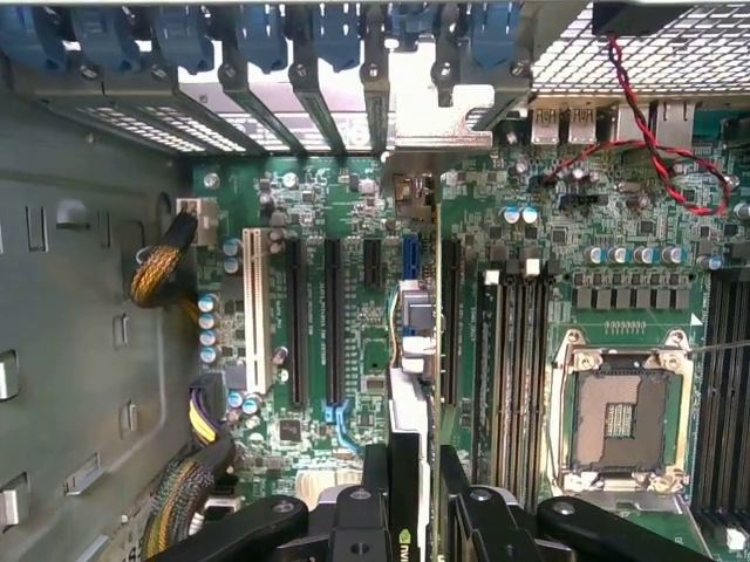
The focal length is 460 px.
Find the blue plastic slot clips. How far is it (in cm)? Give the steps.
Pixel: (260, 35)
Edge pixels: (238, 41), (282, 34)
Apparent span = √((282 - 238)² + (41 - 34)²) = 45 px
Actual span ≈ 1.1 cm
Distance from the camera = focal length × actual span / apparent span = 460 × 1.1 / 45 = 11.2 cm
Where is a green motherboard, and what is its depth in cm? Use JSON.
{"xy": [609, 233], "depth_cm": 24.1}
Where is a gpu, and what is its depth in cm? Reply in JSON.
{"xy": [406, 403], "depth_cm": 12.9}
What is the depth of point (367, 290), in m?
0.25
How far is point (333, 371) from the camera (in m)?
0.25
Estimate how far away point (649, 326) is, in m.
0.25
